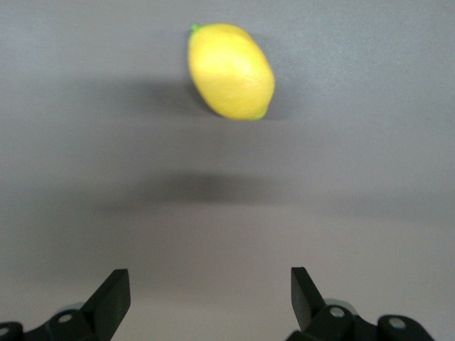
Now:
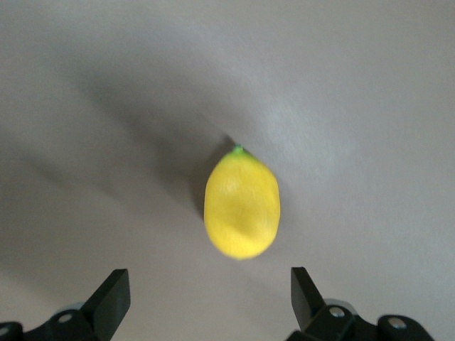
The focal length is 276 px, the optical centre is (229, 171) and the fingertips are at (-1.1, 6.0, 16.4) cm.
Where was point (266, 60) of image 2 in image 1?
out of view
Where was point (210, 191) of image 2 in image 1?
[193, 74]
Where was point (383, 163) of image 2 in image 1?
out of view
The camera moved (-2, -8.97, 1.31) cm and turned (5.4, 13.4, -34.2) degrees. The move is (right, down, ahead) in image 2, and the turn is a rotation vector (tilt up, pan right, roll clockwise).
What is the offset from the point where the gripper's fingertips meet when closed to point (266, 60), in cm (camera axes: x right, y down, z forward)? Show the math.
Match in image 1: out of view, so can't triangulate
Estimated depth ≈ 22.4 cm
Right of the camera = (x - centre x) · depth / focal length = (266 - 229) · 22.4 / 276 = 3.0 cm
Down from the camera = (y - centre y) · depth / focal length = (60 - 171) · 22.4 / 276 = -9.0 cm
From the fingertips = (right, down, depth) - fingertips = (3.0, -9.0, 22.4) - (-1.1, 6.0, 16.4) = (4.1, -15.0, 6.0) cm
Between the fingers? no
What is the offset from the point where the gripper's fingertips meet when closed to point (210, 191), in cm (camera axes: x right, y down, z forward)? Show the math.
Match in image 1: (193, 74)
Lens distortion: small
With the camera's turn undone = (193, 74) rotated by (-5.4, -13.4, 34.2) degrees = (185, 76)
Shift in y = 76 - 191 = -115 px
Pixels from centre = 76 - 171 = -95 px
Depth = (focal length · move down - pixels from centre · move ahead) / shift = (276 · (-8.97) - (-95) · 1.31) / (-115) = (-2475.72 - (-124.45)) / (-115) = -2351.27 / (-115) = 20.4 cm
Right of the camera = (x - centre x) · depth / focal length = (210 - 229) · 20.4 / 276 = -1.4 cm
Down from the camera = (y - centre y) · depth / focal length = (191 - 171) · 20.4 / 276 = 1.5 cm
From the fingertips = (right, down, depth) - fingertips = (-1.4, 1.5, 20.4) - (-1.1, 6.0, 16.4) = (-0.3, -4.5, 4.0) cm
Between the fingers? no
